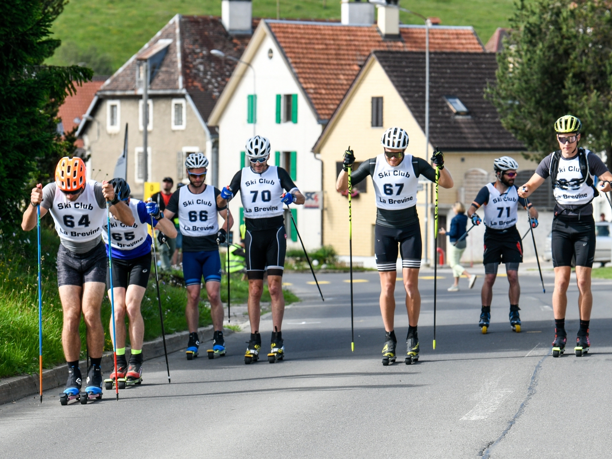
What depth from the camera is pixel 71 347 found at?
28.7 feet

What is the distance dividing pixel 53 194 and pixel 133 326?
1.71 meters

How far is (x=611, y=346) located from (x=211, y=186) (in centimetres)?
458

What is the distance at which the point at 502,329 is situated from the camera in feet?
43.9

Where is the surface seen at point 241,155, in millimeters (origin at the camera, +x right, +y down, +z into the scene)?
(-3423, -3932, 55691)

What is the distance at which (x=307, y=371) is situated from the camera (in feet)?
33.6

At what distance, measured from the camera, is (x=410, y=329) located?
10439 mm

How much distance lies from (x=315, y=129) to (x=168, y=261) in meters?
29.9

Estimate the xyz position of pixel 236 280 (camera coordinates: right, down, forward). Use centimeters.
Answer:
(-151, 111, 2286)

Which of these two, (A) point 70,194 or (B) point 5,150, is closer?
(A) point 70,194

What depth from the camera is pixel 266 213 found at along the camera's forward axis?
35.8ft

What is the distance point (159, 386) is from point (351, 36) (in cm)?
4724

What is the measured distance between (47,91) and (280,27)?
39843 mm

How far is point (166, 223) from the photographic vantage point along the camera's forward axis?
9.54 m

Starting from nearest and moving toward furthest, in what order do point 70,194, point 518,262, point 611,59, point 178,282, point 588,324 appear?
1. point 70,194
2. point 588,324
3. point 518,262
4. point 178,282
5. point 611,59

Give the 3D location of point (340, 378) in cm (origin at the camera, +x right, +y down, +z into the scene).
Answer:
(32, 137, 968)

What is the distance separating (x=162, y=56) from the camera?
61804mm

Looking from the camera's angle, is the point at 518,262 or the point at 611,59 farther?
the point at 611,59

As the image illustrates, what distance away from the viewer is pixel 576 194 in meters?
10.4

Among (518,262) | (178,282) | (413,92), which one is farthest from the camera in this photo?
(413,92)

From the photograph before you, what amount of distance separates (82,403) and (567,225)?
498 centimetres

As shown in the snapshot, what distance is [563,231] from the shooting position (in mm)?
10460

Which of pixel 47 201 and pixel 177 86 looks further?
pixel 177 86
